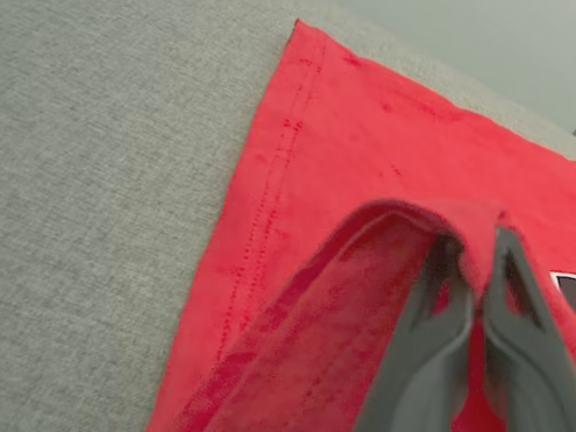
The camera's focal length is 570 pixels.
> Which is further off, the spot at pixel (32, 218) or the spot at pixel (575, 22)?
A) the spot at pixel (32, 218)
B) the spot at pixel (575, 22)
B)
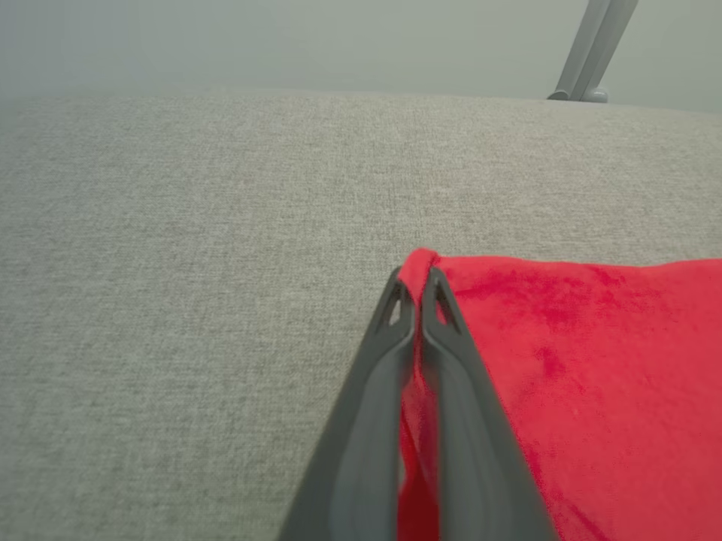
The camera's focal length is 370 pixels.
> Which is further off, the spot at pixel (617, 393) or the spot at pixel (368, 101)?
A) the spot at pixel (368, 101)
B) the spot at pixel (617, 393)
A)
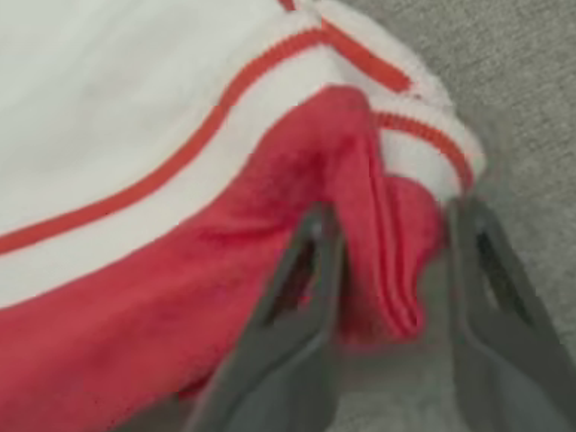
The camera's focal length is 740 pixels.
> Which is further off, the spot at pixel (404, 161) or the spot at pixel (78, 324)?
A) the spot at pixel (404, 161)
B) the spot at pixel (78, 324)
B)
